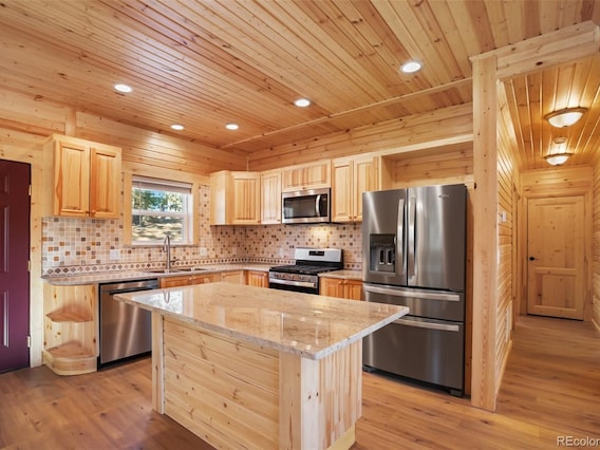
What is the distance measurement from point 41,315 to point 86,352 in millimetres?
652

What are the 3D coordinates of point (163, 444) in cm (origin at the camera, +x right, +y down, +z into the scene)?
(-88, 140, 215)

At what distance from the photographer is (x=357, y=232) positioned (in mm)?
4336

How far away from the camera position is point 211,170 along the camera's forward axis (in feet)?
16.6

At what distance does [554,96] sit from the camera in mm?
3316

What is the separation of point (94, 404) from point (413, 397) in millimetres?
2565

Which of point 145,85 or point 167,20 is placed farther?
point 145,85

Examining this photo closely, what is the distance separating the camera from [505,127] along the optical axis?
326cm

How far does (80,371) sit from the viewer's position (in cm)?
317

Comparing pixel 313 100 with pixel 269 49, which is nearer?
pixel 269 49

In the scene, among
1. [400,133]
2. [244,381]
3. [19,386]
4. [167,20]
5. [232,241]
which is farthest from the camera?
[232,241]

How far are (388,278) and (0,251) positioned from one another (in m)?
3.70

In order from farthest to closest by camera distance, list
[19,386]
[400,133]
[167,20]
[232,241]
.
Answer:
[232,241], [400,133], [19,386], [167,20]

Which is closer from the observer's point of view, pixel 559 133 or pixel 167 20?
pixel 167 20

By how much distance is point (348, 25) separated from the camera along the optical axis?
2.31 meters

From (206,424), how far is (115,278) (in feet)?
6.31

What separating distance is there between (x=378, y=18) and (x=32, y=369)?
14.2 feet

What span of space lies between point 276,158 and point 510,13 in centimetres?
351

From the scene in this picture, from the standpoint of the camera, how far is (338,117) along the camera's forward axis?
13.2 ft

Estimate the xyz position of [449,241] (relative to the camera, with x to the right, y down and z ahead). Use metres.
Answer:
(1.25, 0.14, 2.92)

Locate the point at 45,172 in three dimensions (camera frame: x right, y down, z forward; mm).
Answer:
(-2610, -536, 3402)

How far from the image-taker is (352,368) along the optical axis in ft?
6.69

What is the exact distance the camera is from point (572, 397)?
2.92 m
